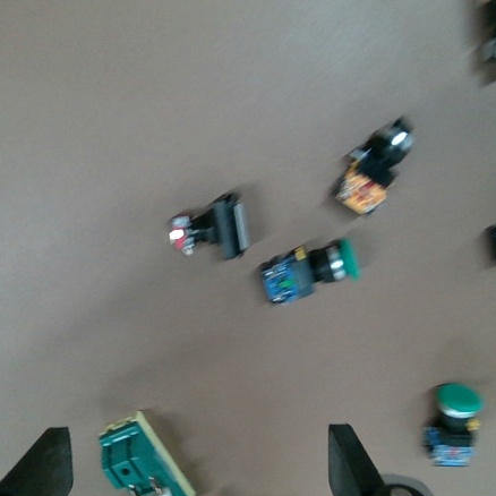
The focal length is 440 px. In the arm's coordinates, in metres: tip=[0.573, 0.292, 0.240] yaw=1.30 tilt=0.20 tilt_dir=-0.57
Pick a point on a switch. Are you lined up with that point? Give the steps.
Switch: pixel (145, 467)
Going straight down, the gripper lands at: (229, 260)
Gap right in the image ≈ -0.080 m
Gap up in the image ≈ -0.189 m
Image right, in the arm's axes = (cos(yaw), sin(yaw)) = (cos(1.30), sin(1.30)) = (0.267, 0.964)
Image up, in the arm's axes = (-sin(yaw), cos(yaw)) = (-0.964, 0.267)
Move = gap right * image right + gap up * image up = -0.080 * (0.267, 0.964) + (-0.189) * (-0.964, 0.267) = (0.161, -0.128) m
New position = tip + move = (0.573, 0.292) + (0.161, -0.128) = (0.734, 0.164) m
Distance to move = sqrt(0.161^2 + (-0.128)^2) = 0.206 m
Lined up (within 0.02 m)? 0.206 >= 0.02, so no
